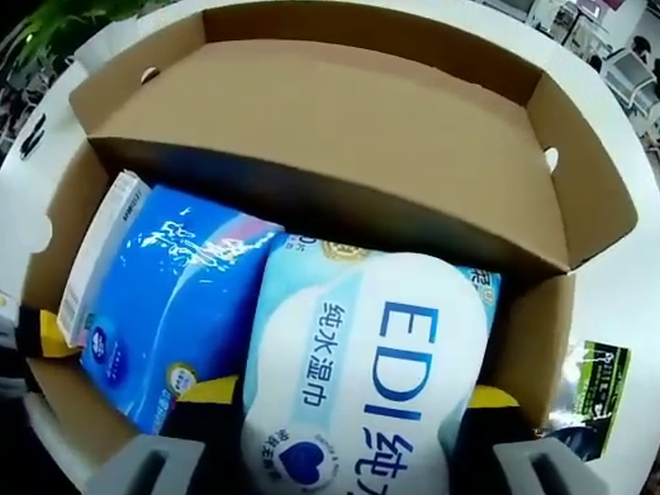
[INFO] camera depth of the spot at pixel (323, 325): 82 mm
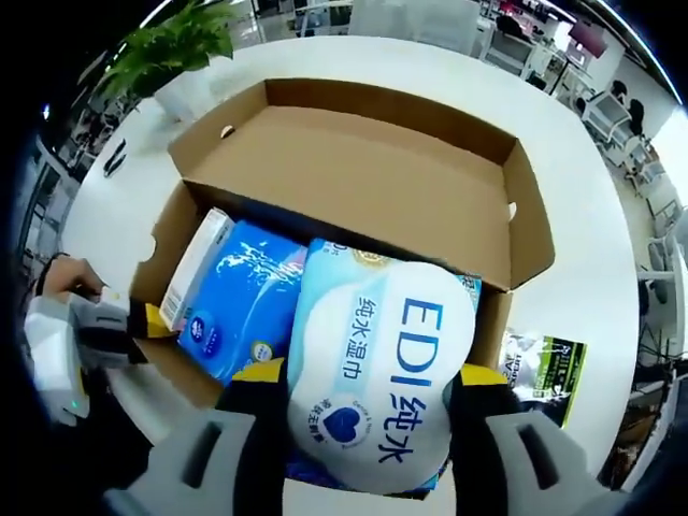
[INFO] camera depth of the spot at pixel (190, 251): 163 mm
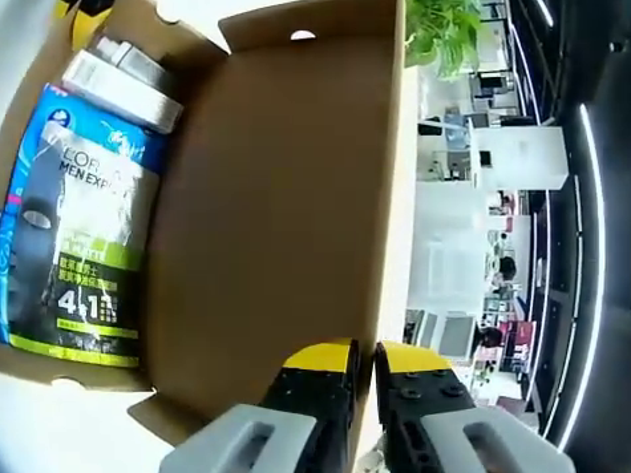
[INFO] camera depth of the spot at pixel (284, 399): 70 mm
